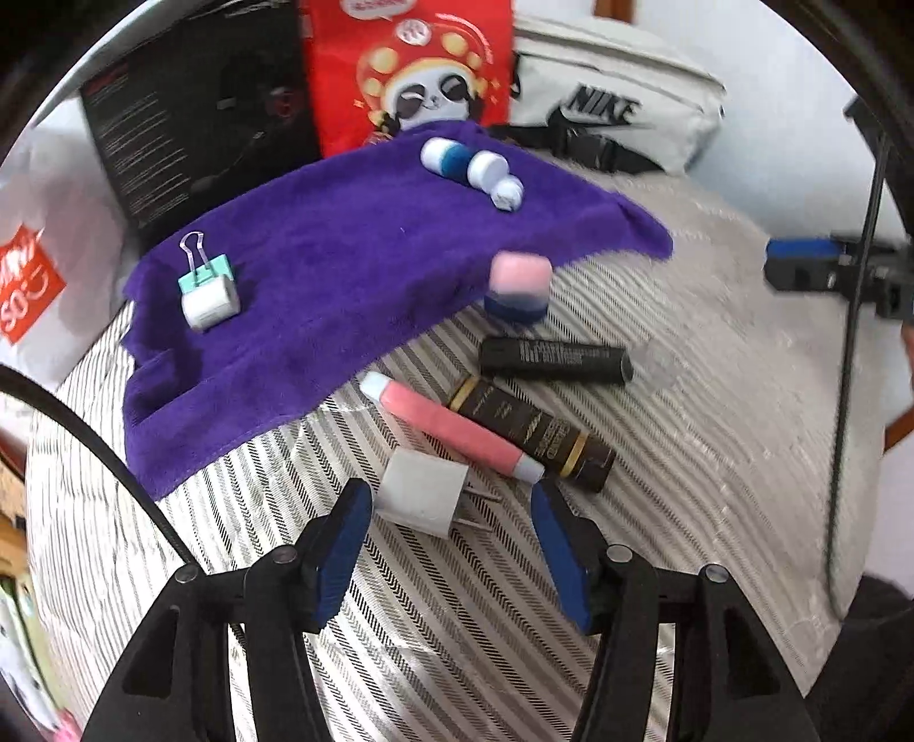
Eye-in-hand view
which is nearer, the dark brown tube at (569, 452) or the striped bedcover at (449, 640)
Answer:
That's the striped bedcover.
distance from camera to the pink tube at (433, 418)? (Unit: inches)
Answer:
I'd say 6 inches.
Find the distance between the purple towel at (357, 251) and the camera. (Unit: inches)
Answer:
9 inches from the camera.
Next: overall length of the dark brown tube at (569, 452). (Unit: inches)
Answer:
Best guess, 3 inches.
